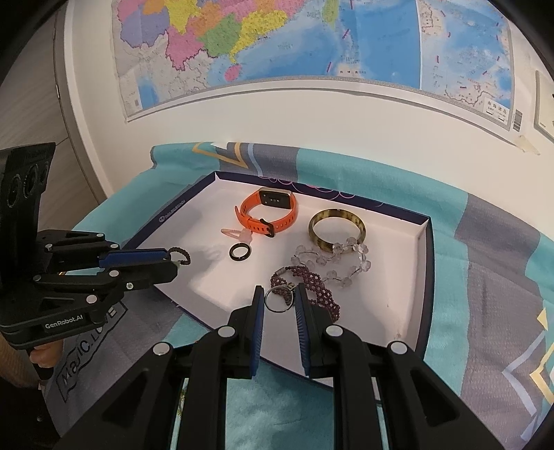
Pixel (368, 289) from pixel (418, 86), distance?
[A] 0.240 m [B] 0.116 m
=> A
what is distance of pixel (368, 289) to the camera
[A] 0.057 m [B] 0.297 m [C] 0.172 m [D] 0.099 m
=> C
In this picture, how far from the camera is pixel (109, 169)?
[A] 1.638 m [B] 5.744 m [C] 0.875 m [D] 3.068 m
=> C
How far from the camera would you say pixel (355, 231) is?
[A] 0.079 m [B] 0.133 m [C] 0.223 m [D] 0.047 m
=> C
